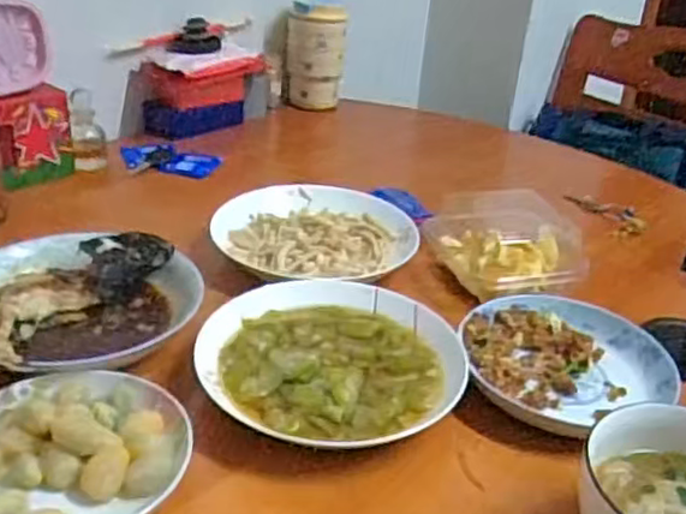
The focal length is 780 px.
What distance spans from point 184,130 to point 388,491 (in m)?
0.727

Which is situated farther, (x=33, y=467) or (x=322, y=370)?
(x=322, y=370)

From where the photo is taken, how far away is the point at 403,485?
52.8 cm

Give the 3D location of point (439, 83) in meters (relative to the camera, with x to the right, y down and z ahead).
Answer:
(0.195, -0.353, 1.571)

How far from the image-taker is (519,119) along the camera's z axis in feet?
5.020

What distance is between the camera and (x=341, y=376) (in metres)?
0.596

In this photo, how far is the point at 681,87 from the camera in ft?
4.568

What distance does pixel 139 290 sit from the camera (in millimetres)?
677

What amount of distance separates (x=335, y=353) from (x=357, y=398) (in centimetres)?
6.0

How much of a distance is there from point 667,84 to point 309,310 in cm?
103.1

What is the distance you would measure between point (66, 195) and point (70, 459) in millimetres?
505

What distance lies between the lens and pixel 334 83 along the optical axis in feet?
4.068

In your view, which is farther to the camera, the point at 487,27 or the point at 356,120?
the point at 487,27

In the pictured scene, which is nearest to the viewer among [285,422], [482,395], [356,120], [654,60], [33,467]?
[33,467]

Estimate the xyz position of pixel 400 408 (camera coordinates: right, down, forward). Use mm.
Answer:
(42, 112, 569)

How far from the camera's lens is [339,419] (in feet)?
1.817

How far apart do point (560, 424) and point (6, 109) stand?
0.685 meters

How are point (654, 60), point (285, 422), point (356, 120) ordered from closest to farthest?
point (285, 422), point (356, 120), point (654, 60)

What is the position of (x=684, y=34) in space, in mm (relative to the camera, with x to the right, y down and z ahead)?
(612, -400, 1374)

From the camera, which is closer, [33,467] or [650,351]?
[33,467]

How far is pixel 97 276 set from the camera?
0.670 meters

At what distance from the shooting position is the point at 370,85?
1575 millimetres

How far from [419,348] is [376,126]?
0.712 metres
